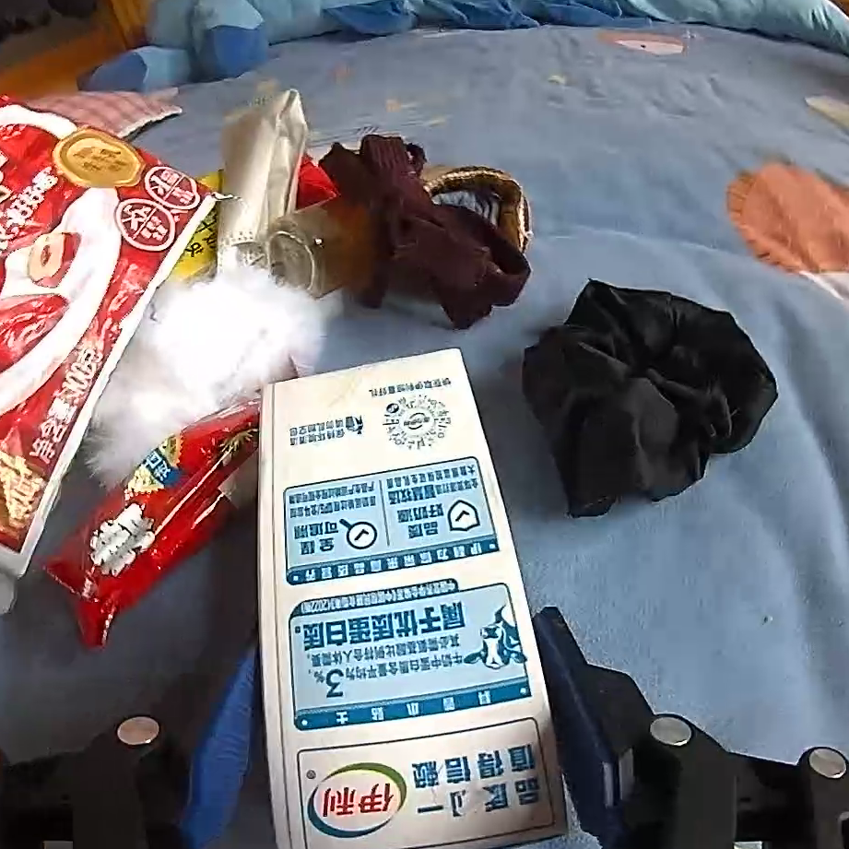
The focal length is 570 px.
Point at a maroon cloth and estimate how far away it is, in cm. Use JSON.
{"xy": [430, 241], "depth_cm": 17.1}
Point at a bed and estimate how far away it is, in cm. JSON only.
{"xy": [817, 508], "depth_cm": 12.9}
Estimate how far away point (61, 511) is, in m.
0.188
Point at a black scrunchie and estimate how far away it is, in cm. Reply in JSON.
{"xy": [651, 397], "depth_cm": 12.7}
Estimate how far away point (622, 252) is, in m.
0.222
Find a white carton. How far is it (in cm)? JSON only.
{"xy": [402, 600], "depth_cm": 10.5}
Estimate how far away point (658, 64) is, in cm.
47.0
